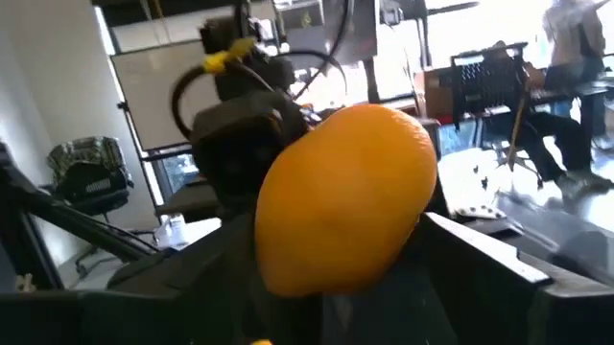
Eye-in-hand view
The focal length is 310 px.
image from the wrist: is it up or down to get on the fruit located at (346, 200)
up
